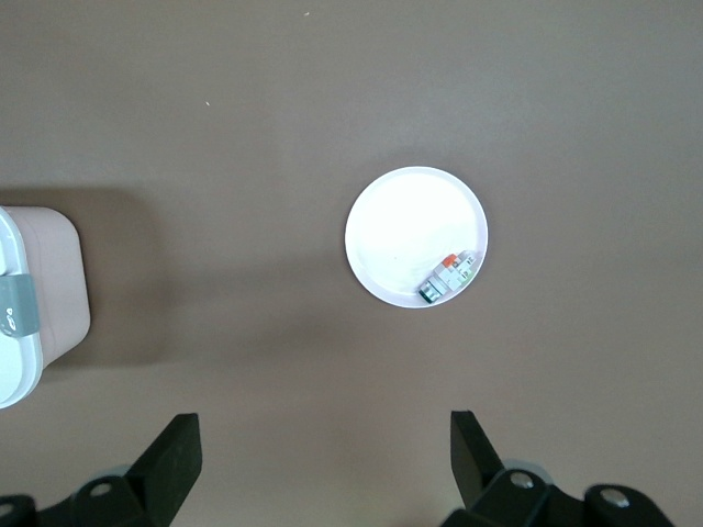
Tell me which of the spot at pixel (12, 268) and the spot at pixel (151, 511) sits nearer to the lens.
The spot at pixel (151, 511)
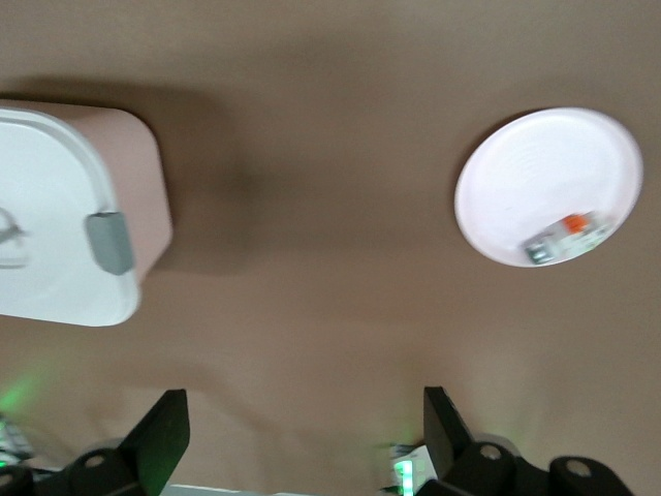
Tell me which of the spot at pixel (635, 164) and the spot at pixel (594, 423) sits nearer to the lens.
The spot at pixel (635, 164)
